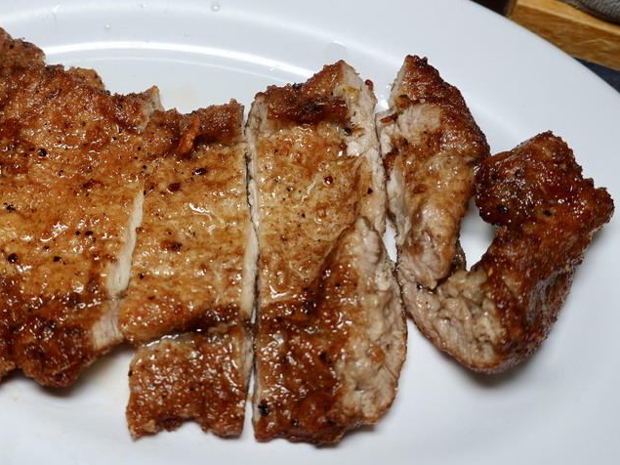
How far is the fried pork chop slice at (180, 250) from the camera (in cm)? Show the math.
Edge pixels: (218, 104), (205, 431)
True size: about 8.2 cm
Size in the image = sqrt((218 - 205)^2 + (431 - 104)^2) = 327 px
Focal length: about 780 px
Distance from the camera = focal length * true size / size in the image = 780 * 8.2 / 327 = 19.6 cm
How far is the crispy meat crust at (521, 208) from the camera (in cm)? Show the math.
Edge pixels: (392, 86), (612, 215)
True size: about 6.9 cm
Size in the image = sqrt((612 - 392)^2 + (215 - 86)^2) = 255 px
Distance from the camera = focal length * true size / size in the image = 780 * 6.9 / 255 = 21.1 cm
